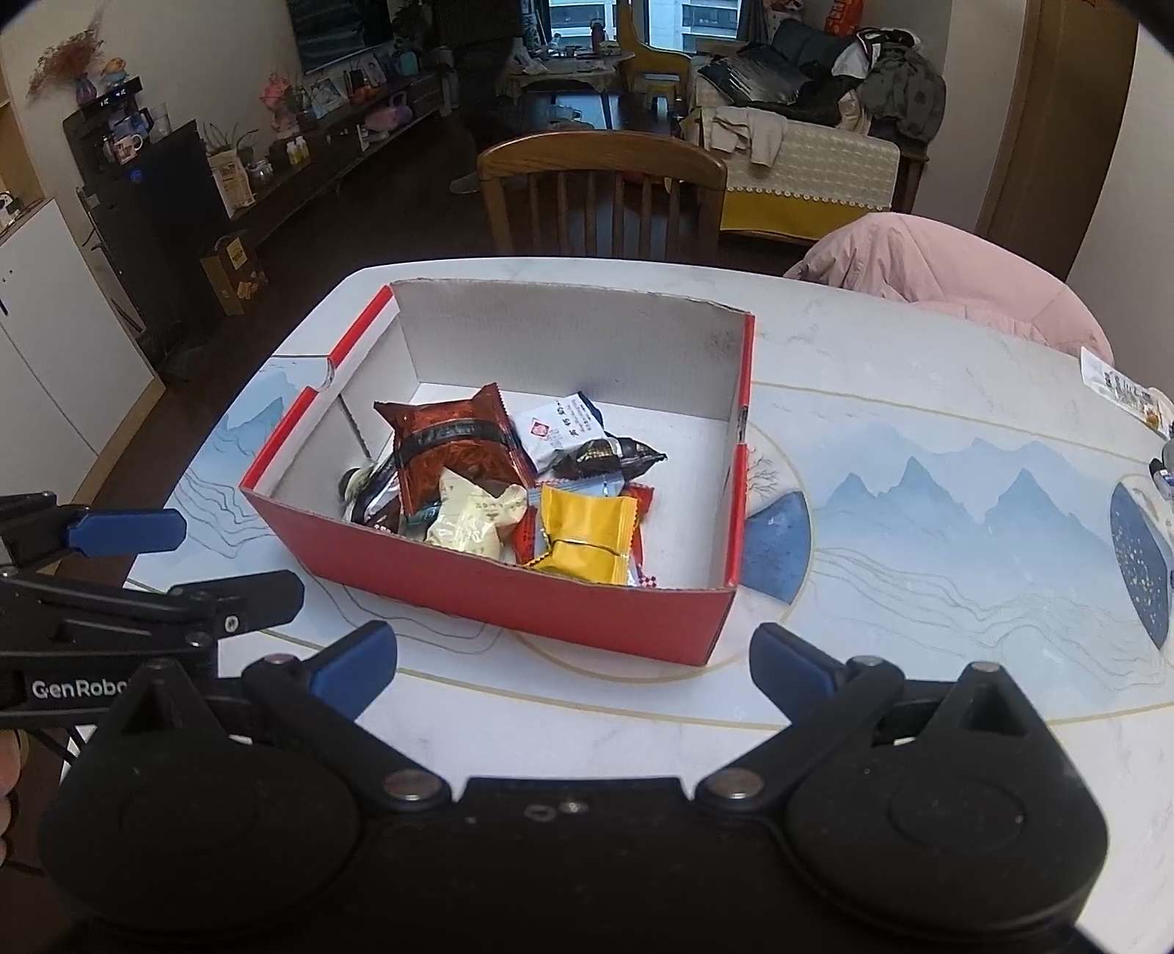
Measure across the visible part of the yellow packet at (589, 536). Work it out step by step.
Actual span ≈ 5.0 cm
Endpoints: (543, 530), (632, 542)
Span in the image = √((632 - 543)² + (542 - 530)²) = 90 px
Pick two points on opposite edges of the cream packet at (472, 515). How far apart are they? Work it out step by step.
Actual span ≈ 4.7 cm
Endpoints: (439, 507), (512, 525)
Span in the image = √((512 - 439)² + (525 - 507)²) = 75 px
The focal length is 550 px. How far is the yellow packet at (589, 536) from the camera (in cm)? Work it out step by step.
Distance = focal length × actual span / span in the image = 550 × 5.0 / 90 = 30.6 cm
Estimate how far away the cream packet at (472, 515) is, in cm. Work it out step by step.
Distance = focal length × actual span / span in the image = 550 × 4.7 / 75 = 34.5 cm
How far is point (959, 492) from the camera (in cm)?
37.9
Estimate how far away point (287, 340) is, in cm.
55.3
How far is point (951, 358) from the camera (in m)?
0.477
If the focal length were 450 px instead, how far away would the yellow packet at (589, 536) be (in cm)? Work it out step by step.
Distance = focal length × actual span / span in the image = 450 × 5.0 / 90 = 25.0 cm
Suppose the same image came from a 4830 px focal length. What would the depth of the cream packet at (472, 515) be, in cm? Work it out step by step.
Distance = focal length × actual span / span in the image = 4830 × 4.7 / 75 = 302.7 cm
